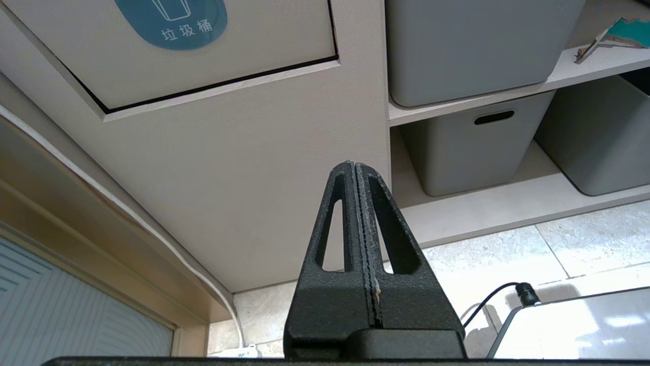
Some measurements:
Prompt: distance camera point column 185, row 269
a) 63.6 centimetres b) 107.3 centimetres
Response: a

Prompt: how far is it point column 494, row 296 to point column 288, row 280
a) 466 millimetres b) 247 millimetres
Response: a

